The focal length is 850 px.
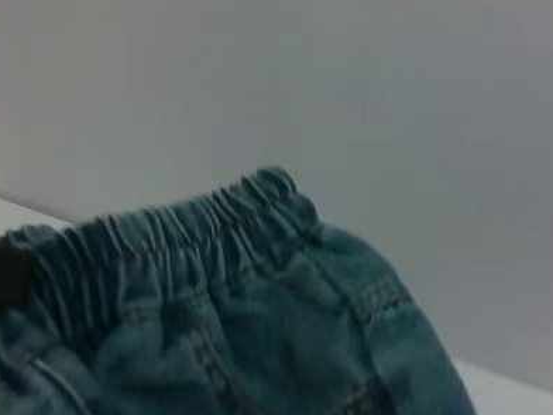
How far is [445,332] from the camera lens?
448 mm

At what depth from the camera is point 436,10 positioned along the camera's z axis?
0.386 m

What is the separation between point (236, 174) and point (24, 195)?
215 mm

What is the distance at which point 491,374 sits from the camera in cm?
43.3

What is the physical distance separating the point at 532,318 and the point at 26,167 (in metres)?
0.381

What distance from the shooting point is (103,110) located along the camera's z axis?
21.58 inches

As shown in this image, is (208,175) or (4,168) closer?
(208,175)

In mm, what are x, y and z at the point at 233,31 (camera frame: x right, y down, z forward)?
(-23, -95, 461)

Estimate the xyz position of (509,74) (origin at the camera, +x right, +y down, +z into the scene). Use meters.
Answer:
(0.103, -0.059, 0.375)

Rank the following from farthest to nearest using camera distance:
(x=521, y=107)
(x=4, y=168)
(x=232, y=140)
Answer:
(x=4, y=168)
(x=232, y=140)
(x=521, y=107)

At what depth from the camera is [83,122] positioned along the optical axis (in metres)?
0.564

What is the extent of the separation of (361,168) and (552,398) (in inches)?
5.79

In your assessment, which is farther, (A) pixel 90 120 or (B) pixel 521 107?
(A) pixel 90 120

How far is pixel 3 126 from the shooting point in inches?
24.53

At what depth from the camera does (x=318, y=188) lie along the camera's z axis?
0.466 m

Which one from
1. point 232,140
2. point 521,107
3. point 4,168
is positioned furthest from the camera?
point 4,168

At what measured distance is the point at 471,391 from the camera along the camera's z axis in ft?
1.378

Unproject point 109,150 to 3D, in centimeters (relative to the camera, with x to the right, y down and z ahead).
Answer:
(-10.8, -3.7, 56.0)

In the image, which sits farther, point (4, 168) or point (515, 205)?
point (4, 168)

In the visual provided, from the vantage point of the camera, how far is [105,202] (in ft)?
1.915

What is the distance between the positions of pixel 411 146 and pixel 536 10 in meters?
0.092

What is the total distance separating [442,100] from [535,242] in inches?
3.11

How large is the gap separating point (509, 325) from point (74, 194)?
1.053 ft
